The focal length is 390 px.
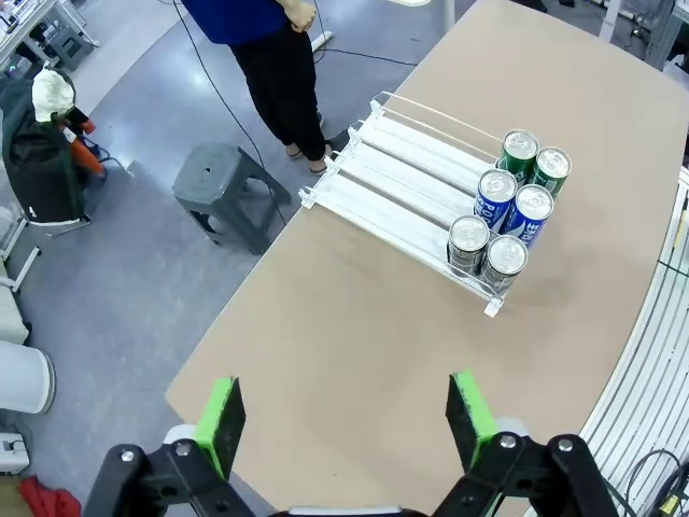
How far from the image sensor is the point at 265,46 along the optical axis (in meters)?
1.048

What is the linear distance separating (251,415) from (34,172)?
169.8cm

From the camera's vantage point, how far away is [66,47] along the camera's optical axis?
8.954ft

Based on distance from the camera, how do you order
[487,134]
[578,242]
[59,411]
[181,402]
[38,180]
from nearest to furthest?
[578,242]
[181,402]
[487,134]
[38,180]
[59,411]

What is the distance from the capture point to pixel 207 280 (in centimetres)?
168.3

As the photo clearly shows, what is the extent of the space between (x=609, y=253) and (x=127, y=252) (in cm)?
204.6

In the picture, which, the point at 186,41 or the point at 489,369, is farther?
the point at 186,41

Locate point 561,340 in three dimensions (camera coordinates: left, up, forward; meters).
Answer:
(-0.328, -0.121, 0.523)

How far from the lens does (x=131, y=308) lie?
170.4cm

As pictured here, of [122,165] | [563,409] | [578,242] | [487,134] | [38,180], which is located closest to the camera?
[563,409]

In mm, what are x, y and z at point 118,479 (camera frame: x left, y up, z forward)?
(58, -56, 76)

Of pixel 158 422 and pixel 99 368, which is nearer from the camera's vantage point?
pixel 158 422

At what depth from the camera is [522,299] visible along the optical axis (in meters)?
0.558

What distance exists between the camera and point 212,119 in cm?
203.3

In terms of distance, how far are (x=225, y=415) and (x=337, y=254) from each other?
1.735 feet

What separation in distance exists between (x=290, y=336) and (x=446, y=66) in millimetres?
623

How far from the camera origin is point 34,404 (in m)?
1.497

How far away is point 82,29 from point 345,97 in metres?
3.512

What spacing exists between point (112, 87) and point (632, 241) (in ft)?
10.869

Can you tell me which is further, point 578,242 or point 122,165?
point 122,165

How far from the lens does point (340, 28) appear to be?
81.65 inches

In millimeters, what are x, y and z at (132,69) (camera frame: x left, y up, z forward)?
(1682, 1514, 2471)

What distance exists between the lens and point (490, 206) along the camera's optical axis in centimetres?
48.4
